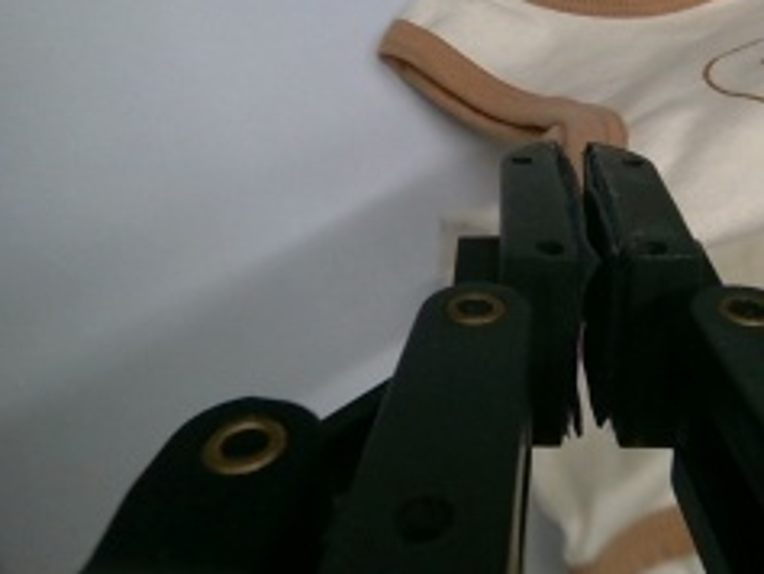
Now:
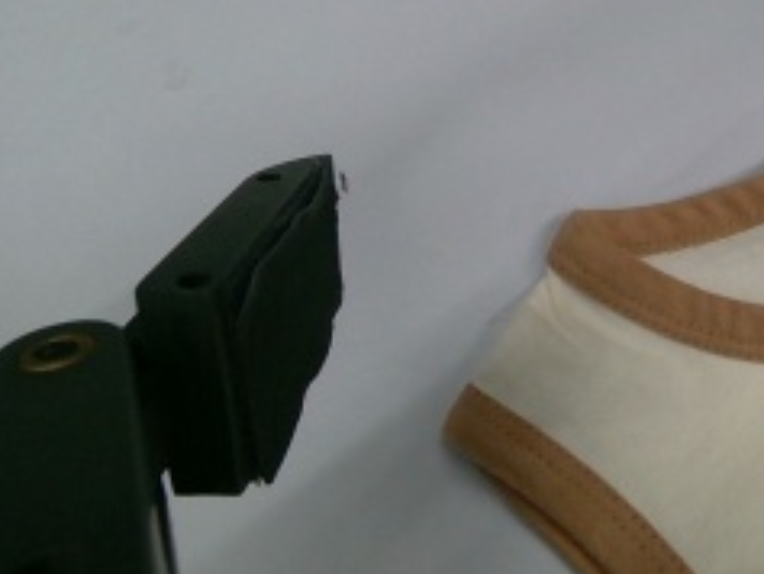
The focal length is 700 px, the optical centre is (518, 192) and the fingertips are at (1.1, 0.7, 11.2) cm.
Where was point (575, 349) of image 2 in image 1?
[469, 6]
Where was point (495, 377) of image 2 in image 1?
[415, 18]
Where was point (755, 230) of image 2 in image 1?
out of view
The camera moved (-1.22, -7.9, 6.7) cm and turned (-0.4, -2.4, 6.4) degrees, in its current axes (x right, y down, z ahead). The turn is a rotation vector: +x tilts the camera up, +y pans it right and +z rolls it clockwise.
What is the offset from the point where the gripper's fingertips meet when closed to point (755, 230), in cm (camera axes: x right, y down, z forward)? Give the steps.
Same point in image 1: out of view, so can't triangulate
Estimated depth: about 17.1 cm
Right of the camera = (x - centre x) * depth / focal length = (755 - 518) * 17.1 / 700 = 5.8 cm
Down from the camera = (y - centre y) * depth / focal length = (230 - 192) * 17.1 / 700 = 0.9 cm
Offset = (right, down, depth) - fingertips = (5.8, 0.9, 17.1) - (1.1, 0.7, 11.2) = (4.7, 0.2, 5.9) cm
Is that point where the fingertips would close? no
